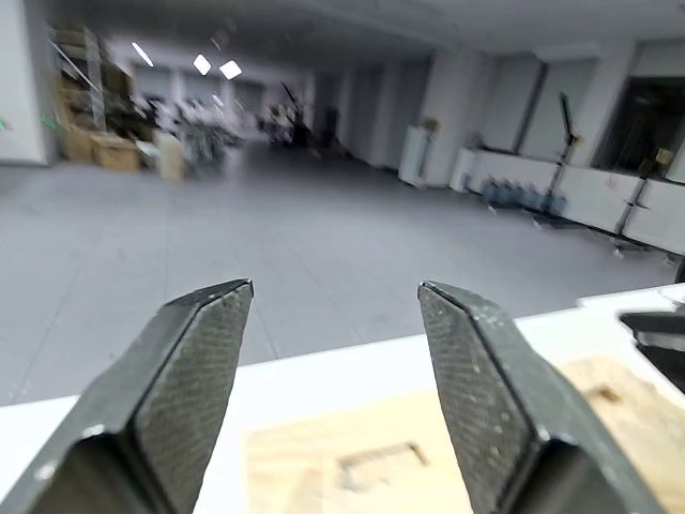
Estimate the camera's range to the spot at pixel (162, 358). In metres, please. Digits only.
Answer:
0.058
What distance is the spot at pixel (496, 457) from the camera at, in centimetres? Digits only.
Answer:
5.7
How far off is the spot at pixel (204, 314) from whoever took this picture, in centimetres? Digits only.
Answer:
7.1
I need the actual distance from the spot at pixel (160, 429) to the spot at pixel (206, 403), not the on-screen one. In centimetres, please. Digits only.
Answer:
1.6
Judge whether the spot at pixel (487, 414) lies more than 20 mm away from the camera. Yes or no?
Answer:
Yes.
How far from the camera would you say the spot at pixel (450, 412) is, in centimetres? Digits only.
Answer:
7.8
